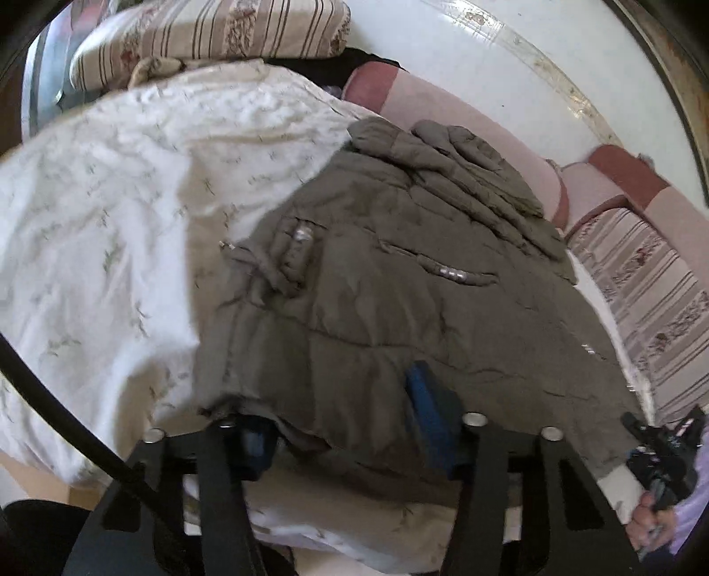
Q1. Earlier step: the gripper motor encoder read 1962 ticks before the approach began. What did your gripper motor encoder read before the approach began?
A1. 1962 ticks

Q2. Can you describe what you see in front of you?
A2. A padded garment is spread out on a bed with a pale patterned cover, with striped cushions around it and black gripper fingers in the foreground.

Q3. i need the depth for the point near (479, 119)
A3. 57.5 cm

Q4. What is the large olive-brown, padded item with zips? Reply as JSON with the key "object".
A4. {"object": "jacket"}

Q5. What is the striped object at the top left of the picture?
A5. A pillow or cushion

